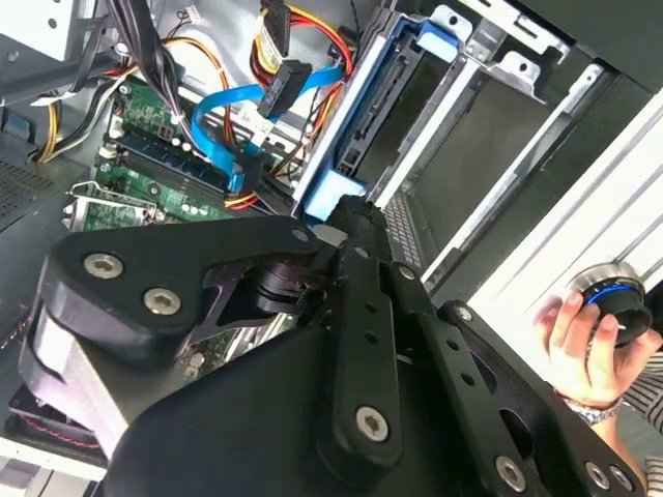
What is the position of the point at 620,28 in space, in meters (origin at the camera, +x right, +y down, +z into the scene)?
(0.107, -0.080, 0.149)

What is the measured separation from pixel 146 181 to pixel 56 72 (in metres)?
0.134

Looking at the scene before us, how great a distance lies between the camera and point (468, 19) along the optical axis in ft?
0.530

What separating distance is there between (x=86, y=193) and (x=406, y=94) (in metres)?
0.290

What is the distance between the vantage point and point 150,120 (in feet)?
1.072

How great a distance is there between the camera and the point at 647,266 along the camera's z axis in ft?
1.338

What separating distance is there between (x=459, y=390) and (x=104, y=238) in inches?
2.86

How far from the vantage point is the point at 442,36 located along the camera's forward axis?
0.162 meters

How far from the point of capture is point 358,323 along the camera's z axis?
0.084m

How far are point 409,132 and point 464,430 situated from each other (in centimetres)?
14.8

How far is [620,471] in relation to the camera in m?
0.083

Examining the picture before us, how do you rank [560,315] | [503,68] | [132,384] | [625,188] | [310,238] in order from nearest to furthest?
1. [132,384]
2. [310,238]
3. [503,68]
4. [625,188]
5. [560,315]

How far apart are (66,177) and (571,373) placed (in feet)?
1.634

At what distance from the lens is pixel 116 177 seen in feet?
1.143

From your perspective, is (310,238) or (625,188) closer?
(310,238)

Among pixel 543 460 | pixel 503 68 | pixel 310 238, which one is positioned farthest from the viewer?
pixel 503 68

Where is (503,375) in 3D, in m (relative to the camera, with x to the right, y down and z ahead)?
(0.044, 0.033, 0.104)

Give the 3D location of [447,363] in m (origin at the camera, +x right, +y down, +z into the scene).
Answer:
(0.024, 0.024, 0.085)

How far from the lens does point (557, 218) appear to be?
0.384m

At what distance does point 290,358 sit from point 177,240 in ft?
0.112

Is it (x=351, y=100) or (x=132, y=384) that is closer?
(x=132, y=384)

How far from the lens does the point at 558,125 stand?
6.75 inches

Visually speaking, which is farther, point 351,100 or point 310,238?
point 351,100
